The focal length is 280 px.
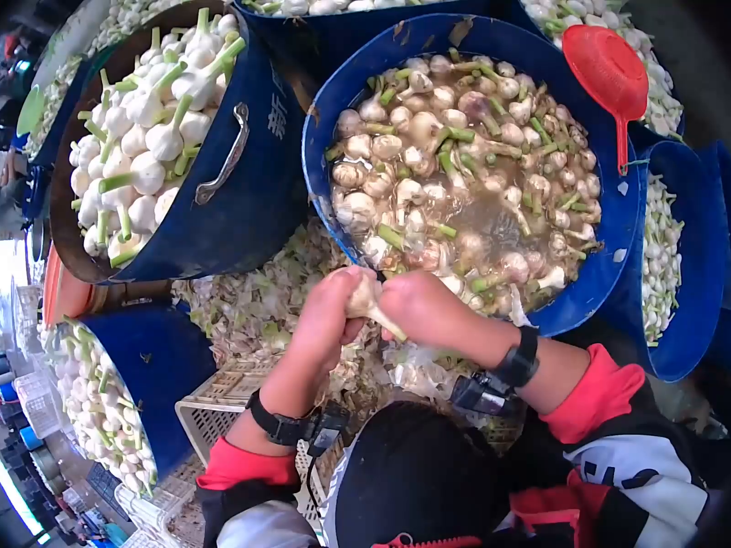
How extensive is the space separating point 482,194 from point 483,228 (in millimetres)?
60

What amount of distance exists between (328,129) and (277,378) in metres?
0.40

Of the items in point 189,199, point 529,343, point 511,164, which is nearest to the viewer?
point 529,343

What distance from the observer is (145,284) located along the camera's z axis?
782 mm

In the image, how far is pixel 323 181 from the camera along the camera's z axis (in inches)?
17.54

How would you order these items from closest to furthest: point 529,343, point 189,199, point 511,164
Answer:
point 529,343, point 189,199, point 511,164

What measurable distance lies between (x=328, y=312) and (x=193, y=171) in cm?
21.9

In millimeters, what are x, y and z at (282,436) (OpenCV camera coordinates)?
(-81, 164, 240)

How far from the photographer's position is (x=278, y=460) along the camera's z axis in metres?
0.23

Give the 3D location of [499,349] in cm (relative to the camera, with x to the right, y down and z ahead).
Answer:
(12.2, 6.7, 22.6)

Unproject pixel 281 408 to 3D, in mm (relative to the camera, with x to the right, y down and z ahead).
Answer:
(-81, 131, 243)

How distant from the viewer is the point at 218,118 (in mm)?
256

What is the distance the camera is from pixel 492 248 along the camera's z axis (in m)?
0.46

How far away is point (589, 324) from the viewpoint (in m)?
0.42

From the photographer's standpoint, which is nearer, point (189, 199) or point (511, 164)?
point (189, 199)

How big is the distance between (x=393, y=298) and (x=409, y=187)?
237 mm

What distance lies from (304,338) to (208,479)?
0.20 m

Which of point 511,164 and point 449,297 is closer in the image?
point 449,297

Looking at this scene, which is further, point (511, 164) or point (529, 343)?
point (511, 164)

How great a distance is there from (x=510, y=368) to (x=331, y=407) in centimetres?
18.9

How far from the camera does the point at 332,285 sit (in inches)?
9.98

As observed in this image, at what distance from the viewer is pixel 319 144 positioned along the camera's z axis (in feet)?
1.37

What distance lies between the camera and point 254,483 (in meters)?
0.20
